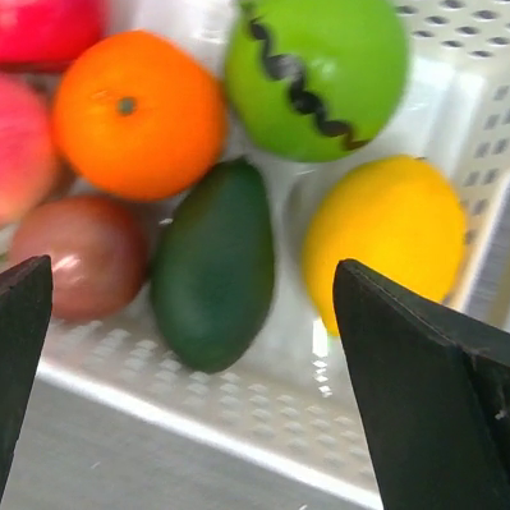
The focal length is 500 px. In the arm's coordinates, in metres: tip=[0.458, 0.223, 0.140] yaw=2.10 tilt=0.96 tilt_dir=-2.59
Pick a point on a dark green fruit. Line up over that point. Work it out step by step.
Dark green fruit: pixel (215, 261)
Going straight down, the gripper lands at: (198, 264)
Error right in the image ≈ 0.008 m
Error up in the image ≈ 0.001 m
Image right, in the arm's axes = (cos(yaw), sin(yaw)) = (cos(2.10), sin(2.10)) = (-0.505, 0.863)
Image up, in the arm's axes = (-sin(yaw), cos(yaw)) = (-0.863, -0.505)
Move = error right · image right + error up · image up = 0.008 · (-0.505, 0.863) + 0.001 · (-0.863, -0.505) = (-0.005, 0.006) m
Target = tip + move = (0.458, 0.223) + (-0.005, 0.006) = (0.453, 0.229) m
Length of the move = √((-0.005)² + 0.006²) = 0.008 m
Lined up to begin with (within 0.02 m)? 0.008 < 0.02, so yes
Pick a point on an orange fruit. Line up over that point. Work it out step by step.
Orange fruit: pixel (138, 114)
Going straight down, the gripper lands at: (198, 264)
Error right in the image ≈ -0.022 m
Error up in the image ≈ 0.061 m
Image right, in the arm's axes = (cos(yaw), sin(yaw)) = (cos(2.10), sin(2.10)) = (-0.505, 0.863)
Image up, in the arm's axes = (-sin(yaw), cos(yaw)) = (-0.863, -0.505)
Move = error right · image right + error up · image up = -0.022 · (-0.505, 0.863) + 0.061 · (-0.863, -0.505) = (-0.042, -0.050) m
Target = tip + move = (0.458, 0.223) + (-0.042, -0.050) = (0.416, 0.173) m
Length of the move = √((-0.042)² + (-0.050)²) = 0.065 m
Lined up to begin with (within 0.02 m)? 0.065 ≥ 0.02, so no
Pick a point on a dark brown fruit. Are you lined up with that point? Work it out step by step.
Dark brown fruit: pixel (79, 270)
Going straight down, the gripper lands at: (198, 264)
Error right in the image ≈ -0.051 m
Error up in the image ≈ -0.002 m
Image right, in the arm's axes = (cos(yaw), sin(yaw)) = (cos(2.10), sin(2.10)) = (-0.505, 0.863)
Image up, in the arm's axes = (-sin(yaw), cos(yaw)) = (-0.863, -0.505)
Move = error right · image right + error up · image up = -0.051 · (-0.505, 0.863) + (-0.002) · (-0.863, -0.505) = (0.027, -0.043) m
Target = tip + move = (0.458, 0.223) + (0.027, -0.043) = (0.485, 0.180) m
Length of the move = √(0.027² + (-0.043)²) = 0.051 m
Lined up (within 0.02 m)? 0.051 ≥ 0.02, so no
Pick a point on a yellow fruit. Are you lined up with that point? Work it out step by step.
Yellow fruit: pixel (384, 239)
Going straight down, the gripper lands at: (198, 264)
Error right in the image ≈ 0.077 m
Error up in the image ≈ 0.011 m
Image right, in the arm's axes = (cos(yaw), sin(yaw)) = (cos(2.10), sin(2.10)) = (-0.505, 0.863)
Image up, in the arm's axes = (-sin(yaw), cos(yaw)) = (-0.863, -0.505)
Move = error right · image right + error up · image up = 0.077 · (-0.505, 0.863) + 0.011 · (-0.863, -0.505) = (-0.048, 0.061) m
Target = tip + move = (0.458, 0.223) + (-0.048, 0.061) = (0.410, 0.284) m
Length of the move = √((-0.048)² + 0.061²) = 0.078 m
Lined up (within 0.02 m)? 0.078 ≥ 0.02, so no
